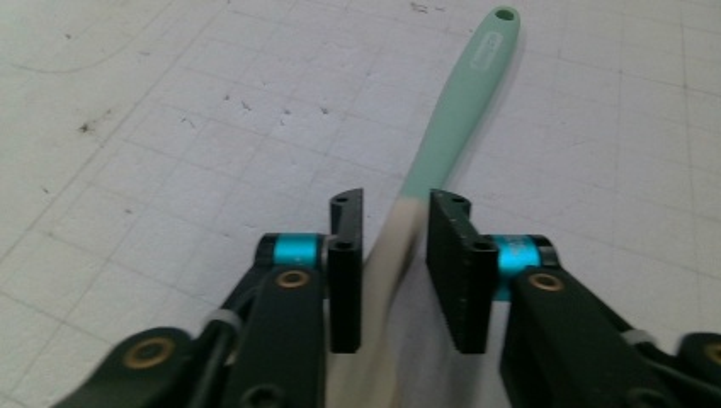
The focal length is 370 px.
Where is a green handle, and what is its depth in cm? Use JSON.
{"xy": [476, 75], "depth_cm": 13.5}
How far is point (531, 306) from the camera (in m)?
0.062
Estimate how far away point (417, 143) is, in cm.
13.0
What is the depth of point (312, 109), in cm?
14.0
